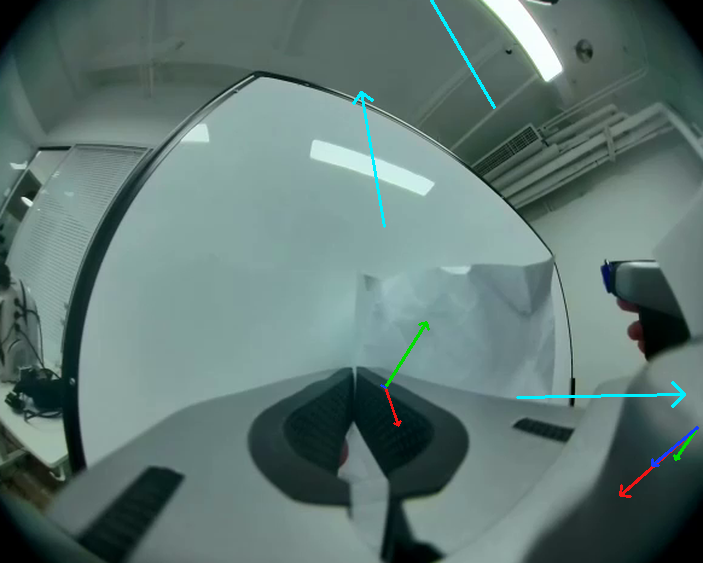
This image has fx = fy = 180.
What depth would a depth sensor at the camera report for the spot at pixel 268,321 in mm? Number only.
111
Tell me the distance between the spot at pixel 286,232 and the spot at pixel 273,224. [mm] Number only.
12
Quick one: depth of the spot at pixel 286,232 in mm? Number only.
133
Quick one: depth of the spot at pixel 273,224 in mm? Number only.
130
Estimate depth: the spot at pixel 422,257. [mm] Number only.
181
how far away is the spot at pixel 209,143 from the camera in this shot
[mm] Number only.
123
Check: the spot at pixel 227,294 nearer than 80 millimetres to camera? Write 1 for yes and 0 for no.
0
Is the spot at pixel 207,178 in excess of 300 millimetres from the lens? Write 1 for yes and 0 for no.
0
